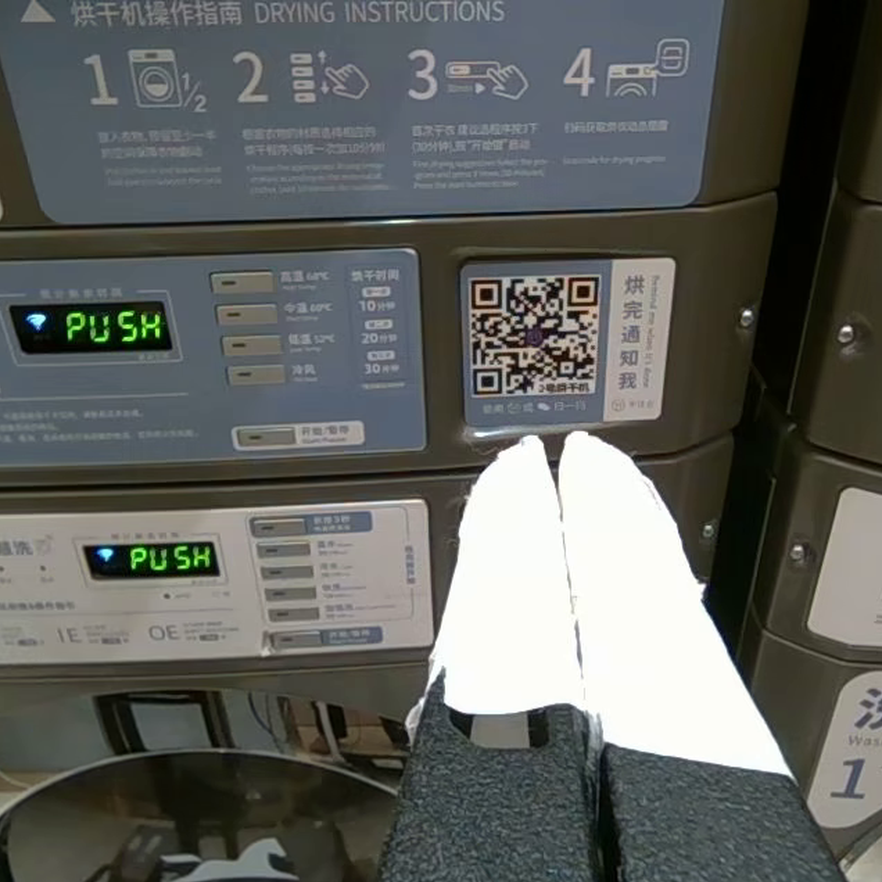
(1) Seen from the wrist camera, is moving the QR code sticker at [535, 314] toward the display at [85, 327] a move to the right or to the left?
Solution: left
(2) The QR code sticker at [535, 314] narrower than 30 millimetres? True or false?
Solution: false
